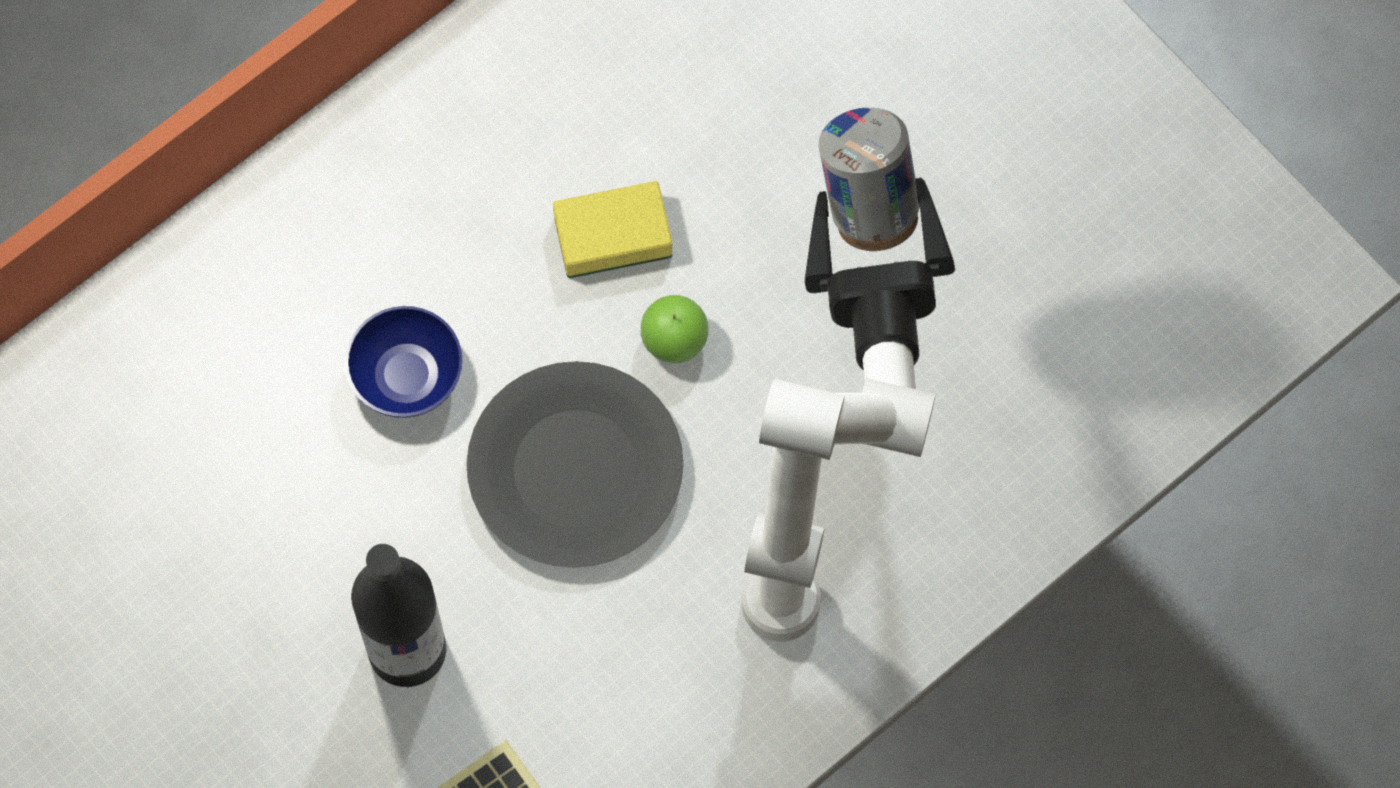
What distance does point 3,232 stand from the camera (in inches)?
177.82

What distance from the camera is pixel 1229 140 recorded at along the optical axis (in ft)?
12.636

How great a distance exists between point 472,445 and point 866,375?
1.654ft

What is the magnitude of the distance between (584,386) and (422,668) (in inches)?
13.16

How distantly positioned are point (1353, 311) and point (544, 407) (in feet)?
2.653

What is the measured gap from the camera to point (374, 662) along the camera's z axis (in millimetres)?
3620

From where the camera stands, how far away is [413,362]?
3770 millimetres

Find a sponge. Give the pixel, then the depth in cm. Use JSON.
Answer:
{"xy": [612, 229], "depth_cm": 377.8}

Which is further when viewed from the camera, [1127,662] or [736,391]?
[1127,662]

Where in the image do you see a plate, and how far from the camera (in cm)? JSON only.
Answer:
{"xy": [574, 464], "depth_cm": 373.5}

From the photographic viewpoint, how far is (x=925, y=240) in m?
3.483

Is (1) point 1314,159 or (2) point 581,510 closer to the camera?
(2) point 581,510

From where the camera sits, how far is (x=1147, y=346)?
377.9 cm

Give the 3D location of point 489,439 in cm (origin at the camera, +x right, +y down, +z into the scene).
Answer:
(-20.6, 4.5, 373.2)

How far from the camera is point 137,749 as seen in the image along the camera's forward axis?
143.51 inches

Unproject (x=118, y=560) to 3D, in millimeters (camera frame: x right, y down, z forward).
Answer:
(-565, 162, 3707)

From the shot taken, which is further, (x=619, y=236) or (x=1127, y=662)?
(x=1127, y=662)

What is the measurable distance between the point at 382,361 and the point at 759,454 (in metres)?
0.384

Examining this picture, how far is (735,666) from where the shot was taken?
3.672m
